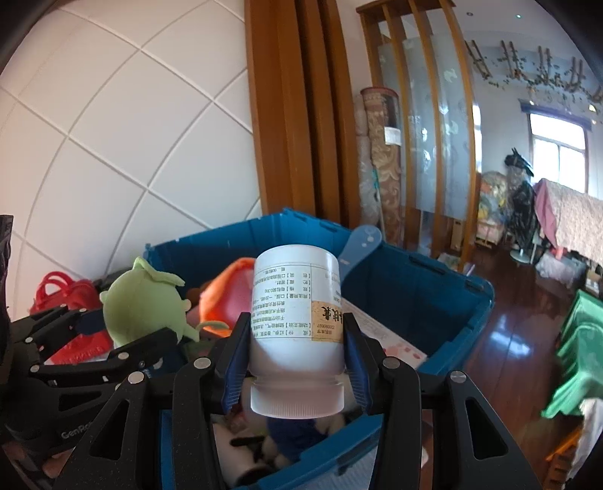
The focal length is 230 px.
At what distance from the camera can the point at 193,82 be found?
2.085ft

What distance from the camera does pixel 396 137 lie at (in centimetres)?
103.8

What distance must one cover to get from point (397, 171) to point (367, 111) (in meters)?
0.360

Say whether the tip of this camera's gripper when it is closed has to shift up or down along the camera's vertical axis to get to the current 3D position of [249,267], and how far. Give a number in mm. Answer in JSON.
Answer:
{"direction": "up", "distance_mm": 25}

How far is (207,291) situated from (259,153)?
69.9 cm

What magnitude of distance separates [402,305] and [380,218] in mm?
925

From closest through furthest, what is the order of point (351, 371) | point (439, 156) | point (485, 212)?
point (351, 371)
point (439, 156)
point (485, 212)

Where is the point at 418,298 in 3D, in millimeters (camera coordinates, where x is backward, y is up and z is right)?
(-308, -61, 181)

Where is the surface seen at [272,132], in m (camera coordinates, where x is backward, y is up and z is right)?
(-0.783, 0.468, -0.091)

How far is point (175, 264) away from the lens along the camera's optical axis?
53.5 centimetres

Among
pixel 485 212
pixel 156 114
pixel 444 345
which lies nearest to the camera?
pixel 444 345

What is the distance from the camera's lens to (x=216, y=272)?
0.593 meters

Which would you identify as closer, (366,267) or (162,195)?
(366,267)

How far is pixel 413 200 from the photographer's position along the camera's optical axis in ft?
4.318

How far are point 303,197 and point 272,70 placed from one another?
55.0cm

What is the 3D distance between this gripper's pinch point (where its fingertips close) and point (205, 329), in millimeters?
125

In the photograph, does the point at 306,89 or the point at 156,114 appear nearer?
the point at 156,114

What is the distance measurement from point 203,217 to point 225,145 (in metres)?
0.295

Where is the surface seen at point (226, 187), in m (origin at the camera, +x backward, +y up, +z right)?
(-0.860, 0.273, -0.276)

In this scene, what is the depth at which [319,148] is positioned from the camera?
2.899 ft

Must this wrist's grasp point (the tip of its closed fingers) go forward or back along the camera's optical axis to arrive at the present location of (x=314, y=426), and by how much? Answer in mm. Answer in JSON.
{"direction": "forward", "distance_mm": 28}

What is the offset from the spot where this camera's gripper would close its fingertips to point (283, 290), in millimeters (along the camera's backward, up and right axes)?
(30, 22, -7)

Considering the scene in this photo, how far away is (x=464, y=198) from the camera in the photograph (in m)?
1.029

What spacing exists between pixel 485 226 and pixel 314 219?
3.291 meters

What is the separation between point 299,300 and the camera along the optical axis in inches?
3.80

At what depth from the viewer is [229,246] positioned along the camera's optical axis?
1.962 ft

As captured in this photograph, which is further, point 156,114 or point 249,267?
point 156,114
